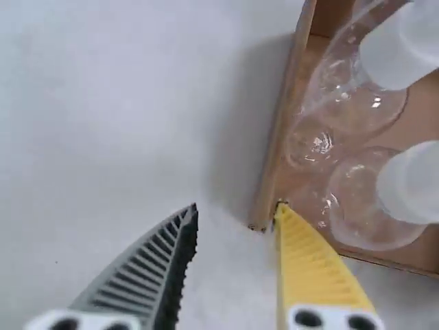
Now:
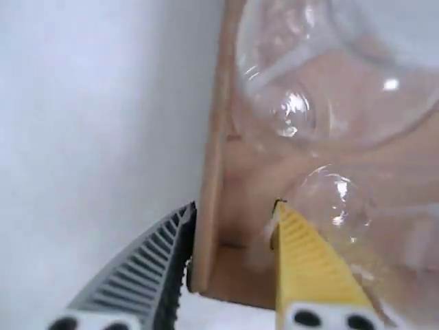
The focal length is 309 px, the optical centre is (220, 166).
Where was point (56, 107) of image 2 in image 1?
[166, 131]
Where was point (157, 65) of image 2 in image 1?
[236, 112]
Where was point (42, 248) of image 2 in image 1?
[140, 224]
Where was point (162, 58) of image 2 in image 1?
[239, 109]
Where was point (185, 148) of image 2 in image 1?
[248, 167]
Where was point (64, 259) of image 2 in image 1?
hidden
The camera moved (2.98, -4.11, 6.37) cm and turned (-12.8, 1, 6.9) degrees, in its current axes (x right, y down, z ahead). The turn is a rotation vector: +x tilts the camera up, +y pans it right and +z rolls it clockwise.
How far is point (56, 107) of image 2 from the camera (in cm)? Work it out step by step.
Match in image 1: (166, 131)
Lens distortion: small
Without the rotation = (166, 131) rotated by (12.8, -1, -6.9) degrees = (149, 66)
Shift in x = 149 - 56 = 93 px
Pixels from centre = 149 - 220 = -71 px
Depth = (focal length * move right - pixels from centre * move ahead) / shift = (309 * 2.98 - (-71) * 6.37) / 93 = (920.82 - (-452.27)) / 93 = 1373.09 / 93 = 14.8 cm
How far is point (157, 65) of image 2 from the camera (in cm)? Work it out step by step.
Match in image 1: (236, 112)
Lens distortion: small
Without the rotation = (236, 112) rotated by (12.8, -1, -6.9) degrees = (220, 36)
Shift in x = 220 - 157 = 63 px
Pixels from centre = 220 - 220 = 0 px
Depth = (focal length * move right - pixels from centre * move ahead) / shift = (309 * 2.98 - 0 * 6.37) / 63 = (920.82 - 0) / 63 = 920.82 / 63 = 14.6 cm
